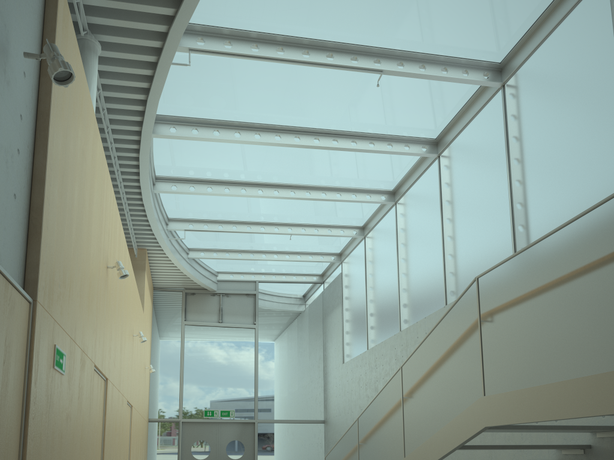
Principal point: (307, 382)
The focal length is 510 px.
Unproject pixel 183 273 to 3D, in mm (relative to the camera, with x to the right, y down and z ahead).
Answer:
(-3042, -2679, 12516)

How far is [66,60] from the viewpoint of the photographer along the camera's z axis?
3304 mm

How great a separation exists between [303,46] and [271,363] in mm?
8890

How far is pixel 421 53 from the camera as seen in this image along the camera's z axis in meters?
6.23

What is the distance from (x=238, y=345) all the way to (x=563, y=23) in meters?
10.0

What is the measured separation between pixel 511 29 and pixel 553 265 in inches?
169

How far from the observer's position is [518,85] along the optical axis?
20.6 ft

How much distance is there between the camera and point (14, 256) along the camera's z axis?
2631 millimetres

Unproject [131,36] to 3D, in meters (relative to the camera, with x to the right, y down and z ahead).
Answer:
(-1.75, -3.45, 5.07)

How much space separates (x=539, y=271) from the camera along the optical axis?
3.50 meters

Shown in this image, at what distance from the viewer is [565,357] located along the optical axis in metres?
3.25

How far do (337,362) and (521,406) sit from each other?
31.6ft

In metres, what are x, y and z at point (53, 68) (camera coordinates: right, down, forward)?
(-1.24, -1.53, 2.49)

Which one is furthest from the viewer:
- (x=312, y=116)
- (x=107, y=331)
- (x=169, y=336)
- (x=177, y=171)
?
(x=169, y=336)

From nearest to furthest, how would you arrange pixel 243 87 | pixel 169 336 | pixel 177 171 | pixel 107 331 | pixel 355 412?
pixel 107 331
pixel 243 87
pixel 177 171
pixel 355 412
pixel 169 336

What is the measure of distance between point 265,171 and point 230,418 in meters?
6.80

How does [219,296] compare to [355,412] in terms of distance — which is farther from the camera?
[219,296]

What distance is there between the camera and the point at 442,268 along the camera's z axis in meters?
8.04

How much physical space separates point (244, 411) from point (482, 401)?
10151 mm

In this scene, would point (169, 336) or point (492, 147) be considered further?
point (169, 336)

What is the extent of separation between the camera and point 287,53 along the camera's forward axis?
5.90 meters

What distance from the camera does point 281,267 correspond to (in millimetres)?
13967

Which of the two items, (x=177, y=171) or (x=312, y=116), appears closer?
(x=312, y=116)
